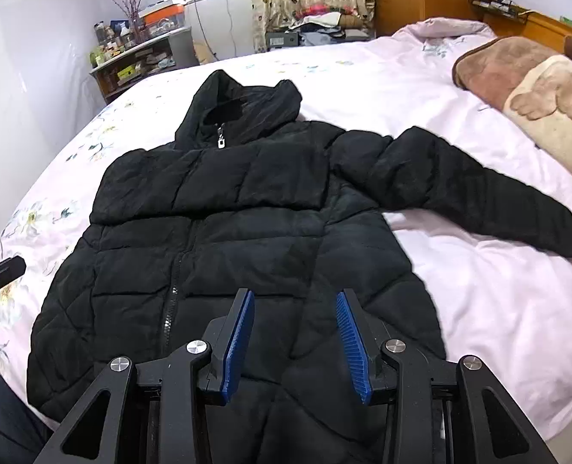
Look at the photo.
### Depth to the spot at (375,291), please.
About 8.4in.

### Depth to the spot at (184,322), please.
About 9.1in.

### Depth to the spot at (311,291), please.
About 9.1in.

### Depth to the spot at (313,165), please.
About 13.4in.

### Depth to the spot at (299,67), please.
About 30.3in.

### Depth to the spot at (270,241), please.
About 10.9in.

